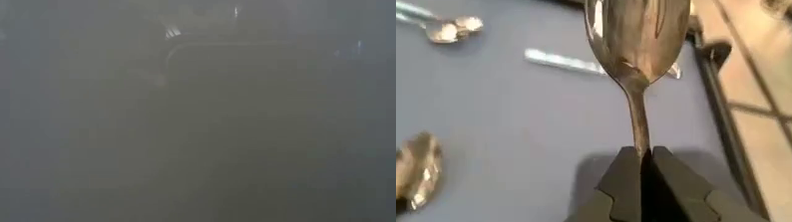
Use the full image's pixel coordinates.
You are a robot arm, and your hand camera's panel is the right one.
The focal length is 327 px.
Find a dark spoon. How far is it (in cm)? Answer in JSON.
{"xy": [638, 4], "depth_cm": 11.3}
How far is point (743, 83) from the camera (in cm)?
217.9
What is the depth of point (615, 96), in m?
0.441
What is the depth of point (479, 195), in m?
0.293
